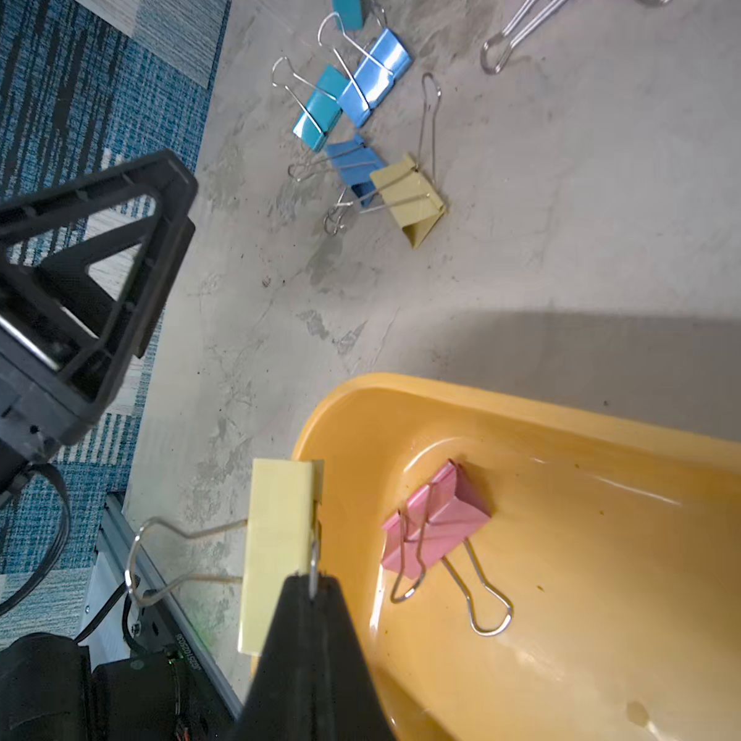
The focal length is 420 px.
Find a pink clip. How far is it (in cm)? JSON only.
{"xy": [447, 505], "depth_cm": 17.5}
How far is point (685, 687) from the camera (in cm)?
12.7
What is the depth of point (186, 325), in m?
0.492
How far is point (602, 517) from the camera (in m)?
0.150
